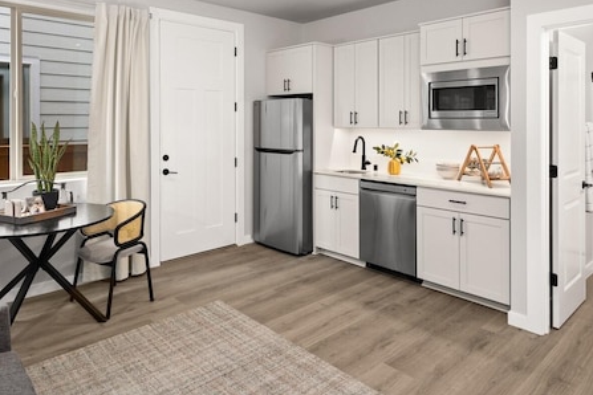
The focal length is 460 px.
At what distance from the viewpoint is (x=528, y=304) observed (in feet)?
10.5

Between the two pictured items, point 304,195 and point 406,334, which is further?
point 304,195

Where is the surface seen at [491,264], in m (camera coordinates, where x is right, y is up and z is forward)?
(1.51, -0.52, 3.53)

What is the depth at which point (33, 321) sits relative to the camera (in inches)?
134

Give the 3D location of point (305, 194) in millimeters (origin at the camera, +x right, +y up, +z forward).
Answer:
(103, 38, 5047)

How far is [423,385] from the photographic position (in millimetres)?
2565

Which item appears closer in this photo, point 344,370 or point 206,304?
point 344,370

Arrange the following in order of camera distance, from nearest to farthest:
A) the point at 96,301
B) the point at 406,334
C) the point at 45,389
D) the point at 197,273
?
the point at 45,389 < the point at 406,334 < the point at 96,301 < the point at 197,273

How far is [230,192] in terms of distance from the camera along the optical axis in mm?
5317

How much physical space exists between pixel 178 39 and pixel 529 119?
3.42m

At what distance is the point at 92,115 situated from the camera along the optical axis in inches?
161

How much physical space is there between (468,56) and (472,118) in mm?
506

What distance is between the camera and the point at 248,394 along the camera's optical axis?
248 cm

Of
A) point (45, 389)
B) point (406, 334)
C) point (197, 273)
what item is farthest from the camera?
point (197, 273)

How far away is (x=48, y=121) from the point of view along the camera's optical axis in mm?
4018

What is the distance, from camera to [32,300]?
3.83m

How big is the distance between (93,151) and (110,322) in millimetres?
1584

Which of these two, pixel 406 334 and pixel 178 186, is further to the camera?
pixel 178 186

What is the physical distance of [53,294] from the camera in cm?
396

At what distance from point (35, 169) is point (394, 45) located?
332cm

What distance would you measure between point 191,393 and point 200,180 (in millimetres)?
2874

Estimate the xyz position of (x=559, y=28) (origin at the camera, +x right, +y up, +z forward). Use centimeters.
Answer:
(171, 110, 297)

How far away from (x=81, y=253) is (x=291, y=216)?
2185 millimetres
